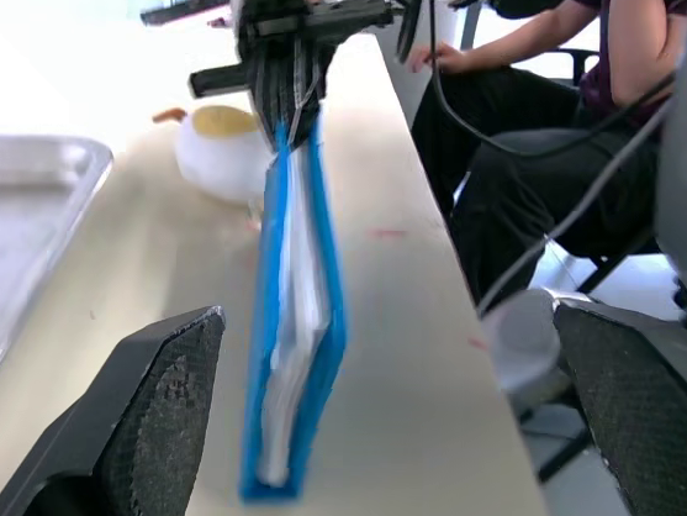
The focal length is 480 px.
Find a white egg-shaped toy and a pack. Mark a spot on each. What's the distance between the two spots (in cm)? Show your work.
White egg-shaped toy: at (222, 153), depth ≈ 29.1 cm
Pack: at (295, 310), depth ≈ 13.7 cm
Difference across the image ≈ 10.2 cm
Depth difference = 29.1 - 13.7 = 15.4 cm
Distance = sqrt(difference across the image^2 + depth difference^2) = sqrt(10.2^2 + 15.4^2) = 18.5 cm
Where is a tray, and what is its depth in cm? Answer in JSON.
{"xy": [57, 172], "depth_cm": 32.7}
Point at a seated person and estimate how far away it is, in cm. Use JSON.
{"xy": [537, 38], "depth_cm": 94.0}
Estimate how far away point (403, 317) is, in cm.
24.2
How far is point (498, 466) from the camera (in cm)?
18.4
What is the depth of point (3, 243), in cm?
27.4
